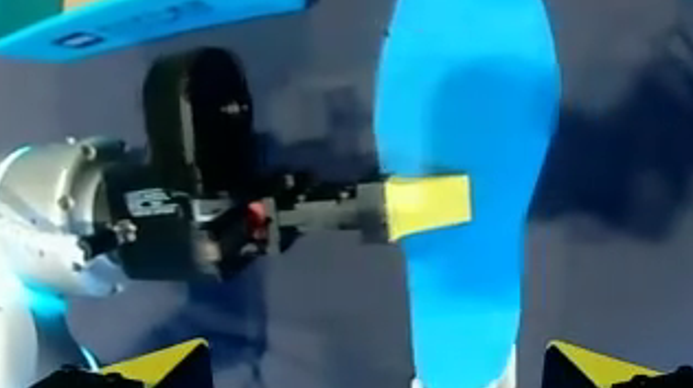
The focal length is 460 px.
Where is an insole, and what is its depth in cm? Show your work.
Position in the image: (468, 69)
Endpoints: (380, 166), (540, 166)
Span in pixels = 540 - 380 = 160 px
Real span: about 7.6 cm
Depth = focal length * real span / span in pixels = 460 * 7.6 / 160 = 21.9 cm
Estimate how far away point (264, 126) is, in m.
0.477
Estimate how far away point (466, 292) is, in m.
0.225
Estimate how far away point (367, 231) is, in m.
0.199
